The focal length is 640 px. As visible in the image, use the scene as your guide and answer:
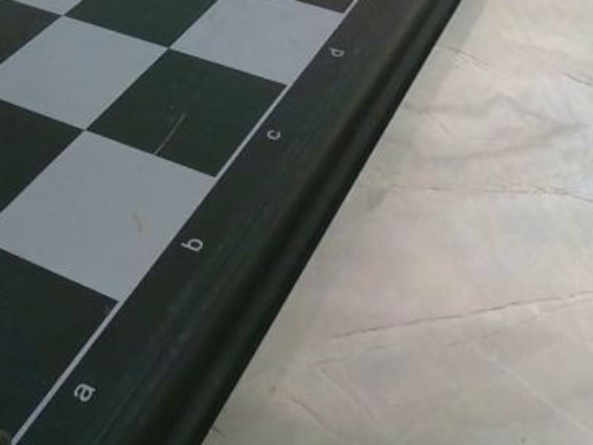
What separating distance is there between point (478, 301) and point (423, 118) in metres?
0.078

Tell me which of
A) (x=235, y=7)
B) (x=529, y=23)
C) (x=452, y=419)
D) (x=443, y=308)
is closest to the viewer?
(x=452, y=419)

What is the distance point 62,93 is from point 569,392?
15.9cm

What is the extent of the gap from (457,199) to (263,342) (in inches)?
3.15

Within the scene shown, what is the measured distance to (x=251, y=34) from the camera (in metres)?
0.195

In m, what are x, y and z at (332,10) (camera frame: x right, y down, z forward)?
(0.012, -0.068, 0.203)

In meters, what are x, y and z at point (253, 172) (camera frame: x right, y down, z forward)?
(-0.010, -0.012, 0.159)

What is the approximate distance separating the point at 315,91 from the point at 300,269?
51mm

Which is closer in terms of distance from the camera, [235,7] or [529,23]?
[235,7]

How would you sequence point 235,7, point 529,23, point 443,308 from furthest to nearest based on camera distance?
point 529,23 > point 235,7 > point 443,308

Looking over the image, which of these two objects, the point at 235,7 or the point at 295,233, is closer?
the point at 295,233

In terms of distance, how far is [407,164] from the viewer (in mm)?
216

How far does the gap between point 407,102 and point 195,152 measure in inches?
4.06

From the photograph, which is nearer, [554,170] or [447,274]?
[447,274]

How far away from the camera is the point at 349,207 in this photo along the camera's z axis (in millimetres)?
204

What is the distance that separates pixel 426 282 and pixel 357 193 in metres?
0.040

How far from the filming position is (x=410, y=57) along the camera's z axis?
240mm

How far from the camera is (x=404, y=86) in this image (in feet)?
0.779

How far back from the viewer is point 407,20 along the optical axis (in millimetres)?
210

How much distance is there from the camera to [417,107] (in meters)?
0.234

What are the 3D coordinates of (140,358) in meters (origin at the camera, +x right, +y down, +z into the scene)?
(-0.031, 0.027, 0.127)

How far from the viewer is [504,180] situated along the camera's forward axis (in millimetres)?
211

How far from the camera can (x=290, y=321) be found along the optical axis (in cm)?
17.8
